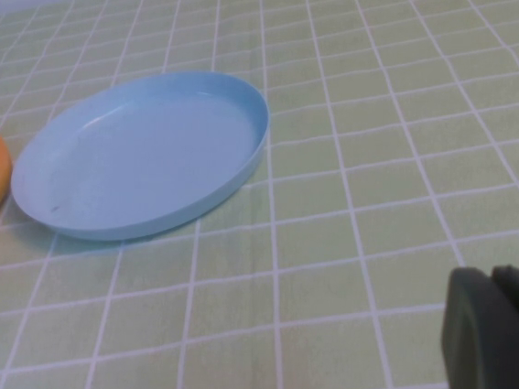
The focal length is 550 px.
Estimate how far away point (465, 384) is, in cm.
10.5
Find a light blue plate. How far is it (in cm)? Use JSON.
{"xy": [138, 159], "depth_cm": 39.8}
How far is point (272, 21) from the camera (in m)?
0.55
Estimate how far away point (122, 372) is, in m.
0.27
